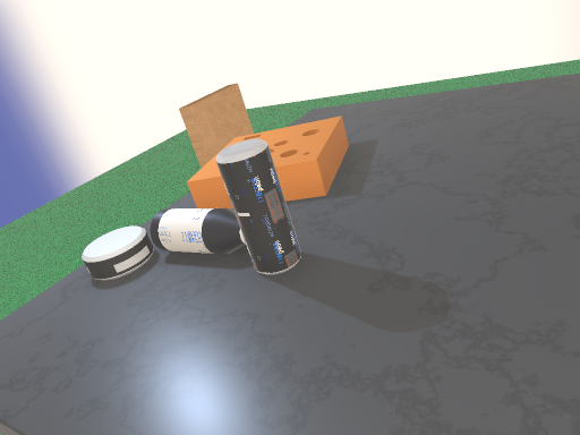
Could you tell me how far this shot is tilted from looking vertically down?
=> 66°.
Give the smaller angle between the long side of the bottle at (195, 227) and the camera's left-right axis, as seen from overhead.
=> 30°.
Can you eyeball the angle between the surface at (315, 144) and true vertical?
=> 90°.
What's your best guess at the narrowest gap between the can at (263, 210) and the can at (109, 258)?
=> 6.6 inches.
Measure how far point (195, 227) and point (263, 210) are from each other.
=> 4.9 inches.
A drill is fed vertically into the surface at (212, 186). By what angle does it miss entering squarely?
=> 90°.
